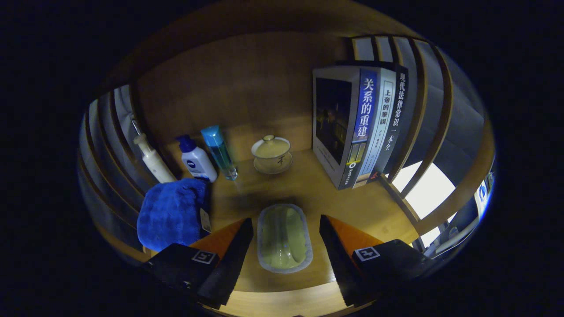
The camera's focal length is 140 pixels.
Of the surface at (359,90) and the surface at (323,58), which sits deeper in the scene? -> the surface at (323,58)
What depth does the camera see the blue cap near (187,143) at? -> 9.3 inches
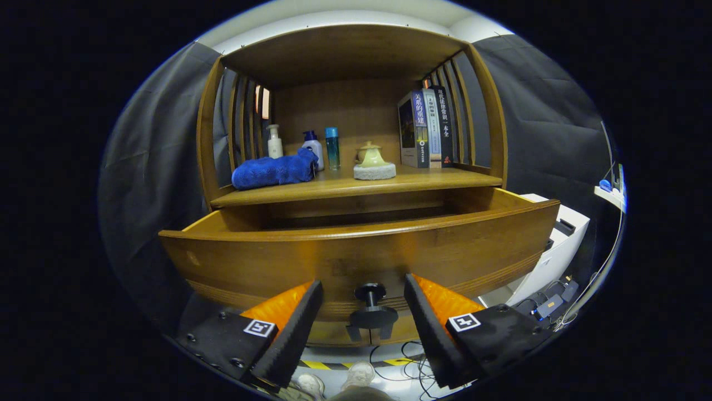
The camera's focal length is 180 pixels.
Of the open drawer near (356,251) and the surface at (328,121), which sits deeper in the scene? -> the surface at (328,121)
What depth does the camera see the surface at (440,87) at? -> 14.3 inches
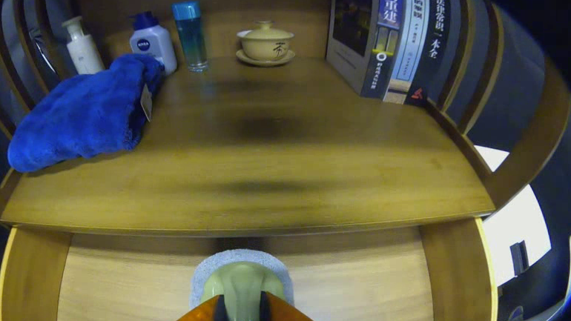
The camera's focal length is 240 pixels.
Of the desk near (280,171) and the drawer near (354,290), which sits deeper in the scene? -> the drawer
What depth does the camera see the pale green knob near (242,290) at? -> 4.7 inches
